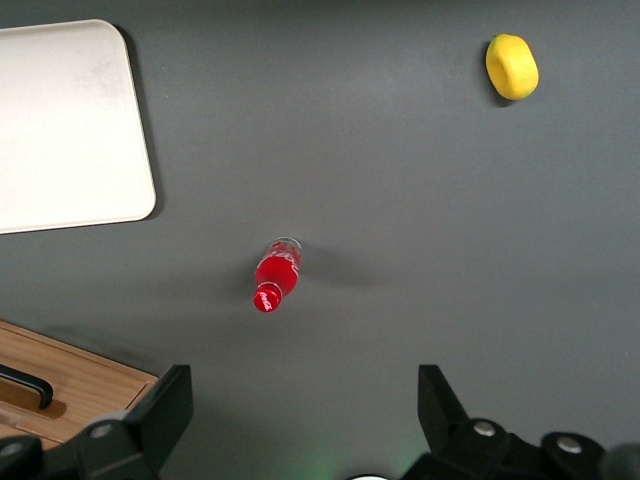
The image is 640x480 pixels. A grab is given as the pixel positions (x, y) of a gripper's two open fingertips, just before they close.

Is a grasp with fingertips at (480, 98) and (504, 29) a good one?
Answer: No

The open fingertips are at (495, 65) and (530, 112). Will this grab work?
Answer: No

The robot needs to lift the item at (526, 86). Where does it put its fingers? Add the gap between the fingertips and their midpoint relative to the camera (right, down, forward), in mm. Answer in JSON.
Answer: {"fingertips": [[496, 102], [517, 33]], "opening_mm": 88, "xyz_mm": [241, -228, 506]}

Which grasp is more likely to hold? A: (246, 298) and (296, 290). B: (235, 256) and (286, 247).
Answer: A

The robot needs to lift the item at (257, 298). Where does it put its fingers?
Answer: [[251, 277], [293, 293]]

